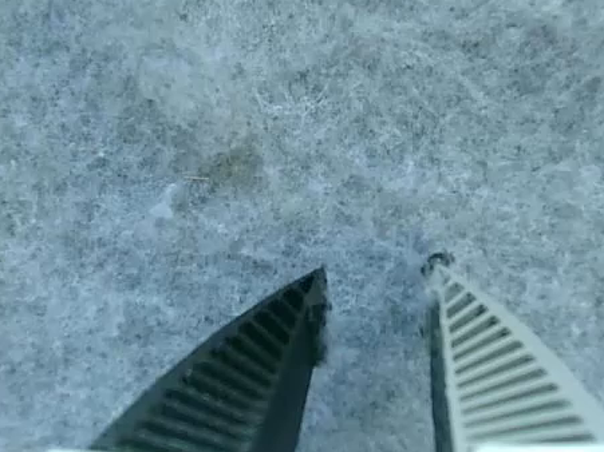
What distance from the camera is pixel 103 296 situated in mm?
149

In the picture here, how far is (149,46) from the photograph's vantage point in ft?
0.484

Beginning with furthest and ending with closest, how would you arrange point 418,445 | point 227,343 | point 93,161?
point 93,161 → point 418,445 → point 227,343

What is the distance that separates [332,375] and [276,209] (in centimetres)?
3.9

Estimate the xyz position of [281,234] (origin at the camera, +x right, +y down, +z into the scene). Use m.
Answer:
(-0.005, 0.002, 0.138)

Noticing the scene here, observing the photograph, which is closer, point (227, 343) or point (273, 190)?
point (227, 343)

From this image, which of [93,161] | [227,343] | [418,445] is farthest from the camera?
[93,161]

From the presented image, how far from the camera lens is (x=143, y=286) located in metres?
0.146

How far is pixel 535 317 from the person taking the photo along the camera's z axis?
0.123 meters

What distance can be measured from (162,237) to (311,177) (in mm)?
38

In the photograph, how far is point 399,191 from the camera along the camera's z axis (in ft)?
0.429

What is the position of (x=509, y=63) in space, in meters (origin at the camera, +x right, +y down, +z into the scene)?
(0.044, -0.035, 0.125)

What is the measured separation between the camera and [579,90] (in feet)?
0.397

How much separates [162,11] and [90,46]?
0.068 feet

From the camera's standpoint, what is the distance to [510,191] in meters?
0.124

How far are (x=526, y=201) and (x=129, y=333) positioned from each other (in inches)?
3.75

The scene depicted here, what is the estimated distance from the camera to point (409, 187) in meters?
0.130

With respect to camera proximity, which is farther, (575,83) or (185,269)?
(185,269)

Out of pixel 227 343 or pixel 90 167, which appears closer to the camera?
pixel 227 343

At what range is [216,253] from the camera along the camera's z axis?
0.142 m

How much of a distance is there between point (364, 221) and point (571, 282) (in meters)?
0.045

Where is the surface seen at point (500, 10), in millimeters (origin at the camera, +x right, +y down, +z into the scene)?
(43, -47, 126)

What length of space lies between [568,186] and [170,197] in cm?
8.9
